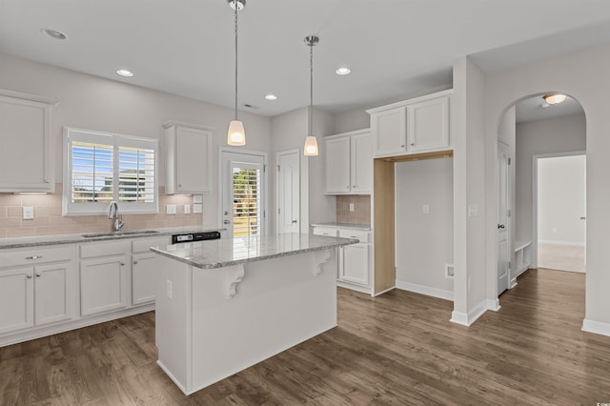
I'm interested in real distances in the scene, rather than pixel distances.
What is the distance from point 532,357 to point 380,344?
49.6 inches

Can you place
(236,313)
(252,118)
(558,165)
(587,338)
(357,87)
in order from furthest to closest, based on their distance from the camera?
1. (558,165)
2. (252,118)
3. (357,87)
4. (587,338)
5. (236,313)

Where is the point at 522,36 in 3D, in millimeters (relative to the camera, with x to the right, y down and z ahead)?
(2070, -1581, 3072)

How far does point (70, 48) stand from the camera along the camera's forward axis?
3.23 m

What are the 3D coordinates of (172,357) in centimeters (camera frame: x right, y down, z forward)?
(-102, 119, 248)

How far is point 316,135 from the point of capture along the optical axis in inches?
213

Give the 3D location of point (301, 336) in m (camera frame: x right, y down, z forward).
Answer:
(-0.03, 1.29, 3.11)

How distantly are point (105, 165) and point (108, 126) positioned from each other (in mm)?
498

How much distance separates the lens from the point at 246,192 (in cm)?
555

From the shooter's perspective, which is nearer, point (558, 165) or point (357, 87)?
point (357, 87)

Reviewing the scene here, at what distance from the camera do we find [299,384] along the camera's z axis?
2.40 m

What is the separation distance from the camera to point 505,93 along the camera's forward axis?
3842 millimetres

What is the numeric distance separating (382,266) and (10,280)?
13.8ft

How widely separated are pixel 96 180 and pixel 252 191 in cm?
235

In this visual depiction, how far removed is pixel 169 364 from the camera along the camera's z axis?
99.3 inches

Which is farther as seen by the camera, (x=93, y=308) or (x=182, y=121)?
(x=182, y=121)

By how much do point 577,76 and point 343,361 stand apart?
12.2 ft

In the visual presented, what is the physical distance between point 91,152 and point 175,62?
1519 mm

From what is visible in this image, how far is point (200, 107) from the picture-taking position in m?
4.96

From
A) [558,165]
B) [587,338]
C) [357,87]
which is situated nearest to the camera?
[587,338]

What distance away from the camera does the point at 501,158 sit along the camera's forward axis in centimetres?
467

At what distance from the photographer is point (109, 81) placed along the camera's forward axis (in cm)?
405
